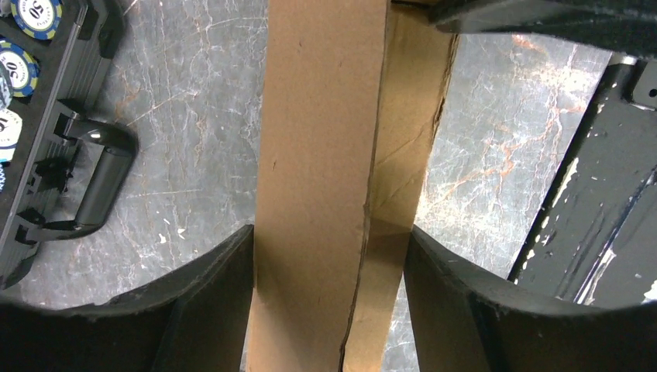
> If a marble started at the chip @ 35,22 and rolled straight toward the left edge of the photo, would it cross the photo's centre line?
No
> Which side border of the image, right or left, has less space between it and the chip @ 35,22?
Left
